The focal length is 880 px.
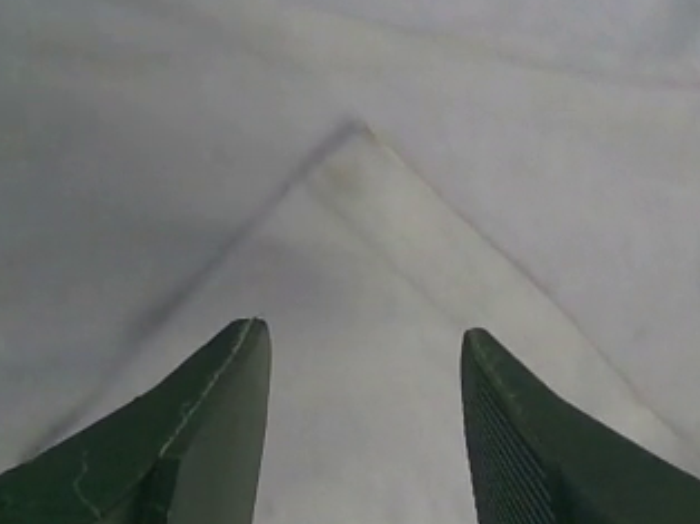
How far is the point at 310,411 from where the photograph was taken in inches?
8.15

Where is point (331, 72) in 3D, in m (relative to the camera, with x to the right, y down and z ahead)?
(-0.004, -0.041, 0.189)

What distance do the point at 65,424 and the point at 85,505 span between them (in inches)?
5.17

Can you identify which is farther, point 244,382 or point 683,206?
point 683,206

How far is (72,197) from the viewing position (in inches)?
7.35

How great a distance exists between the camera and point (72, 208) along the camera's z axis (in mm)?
187

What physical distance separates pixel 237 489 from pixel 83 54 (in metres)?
0.104

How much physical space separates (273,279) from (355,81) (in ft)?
0.157

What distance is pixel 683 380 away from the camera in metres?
0.222

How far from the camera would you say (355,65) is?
0.623 feet

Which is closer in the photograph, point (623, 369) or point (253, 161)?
point (253, 161)

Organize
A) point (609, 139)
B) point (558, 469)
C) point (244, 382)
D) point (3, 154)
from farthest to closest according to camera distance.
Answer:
point (609, 139), point (3, 154), point (244, 382), point (558, 469)

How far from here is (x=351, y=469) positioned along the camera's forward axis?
212mm

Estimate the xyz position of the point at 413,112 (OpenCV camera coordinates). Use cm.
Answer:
(1.4, -3.3, 19.4)

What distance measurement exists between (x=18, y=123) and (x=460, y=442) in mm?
125

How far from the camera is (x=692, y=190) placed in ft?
0.689

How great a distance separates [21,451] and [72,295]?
0.038 meters

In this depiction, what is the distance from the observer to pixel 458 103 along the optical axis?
19.6 cm

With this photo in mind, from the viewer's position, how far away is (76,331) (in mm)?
194

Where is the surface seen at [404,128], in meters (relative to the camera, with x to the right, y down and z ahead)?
(0.012, -0.030, 0.195)

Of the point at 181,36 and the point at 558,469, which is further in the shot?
the point at 181,36

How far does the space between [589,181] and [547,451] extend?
127 millimetres

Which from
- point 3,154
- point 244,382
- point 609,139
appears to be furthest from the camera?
point 609,139
